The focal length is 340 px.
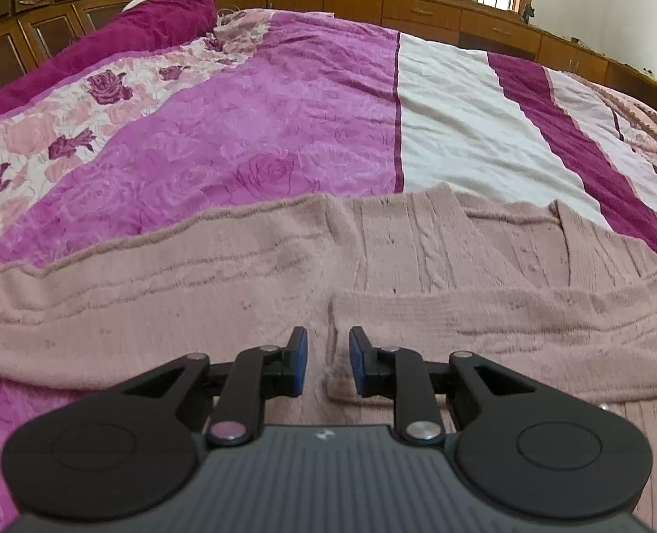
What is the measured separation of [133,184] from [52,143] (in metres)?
0.251

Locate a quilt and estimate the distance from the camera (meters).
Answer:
(240, 125), 0.413 meters

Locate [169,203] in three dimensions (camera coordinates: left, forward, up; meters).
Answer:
(0.148, 0.284, 0.058)

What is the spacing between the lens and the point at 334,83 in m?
0.599

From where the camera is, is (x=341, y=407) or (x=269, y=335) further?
(x=269, y=335)

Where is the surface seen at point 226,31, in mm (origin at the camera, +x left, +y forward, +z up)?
(364, 927, 831)

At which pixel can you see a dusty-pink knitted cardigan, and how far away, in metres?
(240,286), 0.219 metres

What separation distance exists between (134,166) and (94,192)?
0.204ft

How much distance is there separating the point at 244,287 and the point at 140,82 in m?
0.682

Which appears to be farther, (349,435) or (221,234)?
(221,234)

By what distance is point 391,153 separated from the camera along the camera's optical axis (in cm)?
39.2

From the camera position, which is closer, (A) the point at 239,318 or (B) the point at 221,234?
(A) the point at 239,318

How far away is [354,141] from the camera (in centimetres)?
40.9

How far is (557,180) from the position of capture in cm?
36.2

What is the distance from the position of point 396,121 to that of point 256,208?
0.978 ft

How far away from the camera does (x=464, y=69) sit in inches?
28.32

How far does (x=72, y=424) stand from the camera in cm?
5.0

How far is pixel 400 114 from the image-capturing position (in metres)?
0.483

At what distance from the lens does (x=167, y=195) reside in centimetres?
29.5
